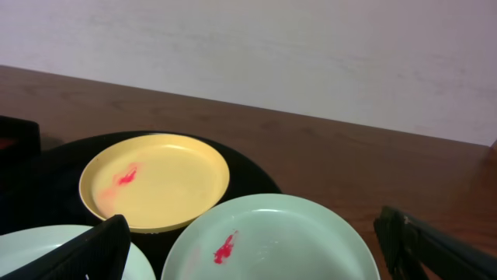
1. Which way, and how far, should the hand shift sideways to be centered on the yellow plate at (155,180)? Tell me briefly.
About 0.124 m to the left, I think.
2. How far must the jaws travel forward to reach the level of the yellow plate at (155,180)? Tell me briefly.
It's 0.213 m.
